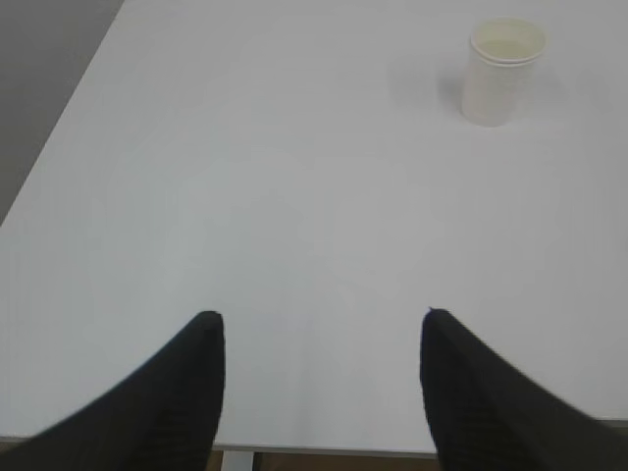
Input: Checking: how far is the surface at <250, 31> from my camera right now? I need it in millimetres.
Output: 621 mm.
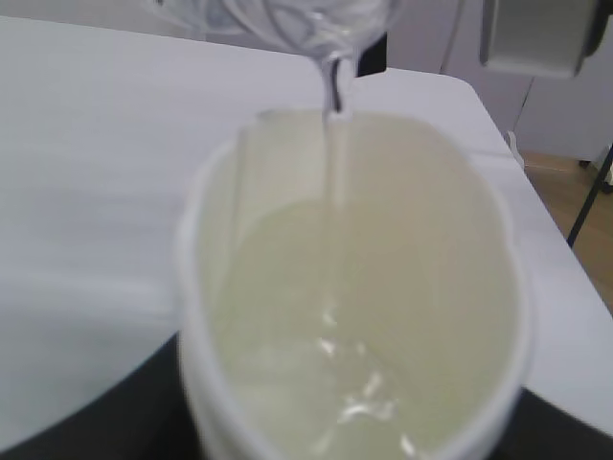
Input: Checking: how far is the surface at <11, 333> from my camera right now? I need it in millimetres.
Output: 171 mm.
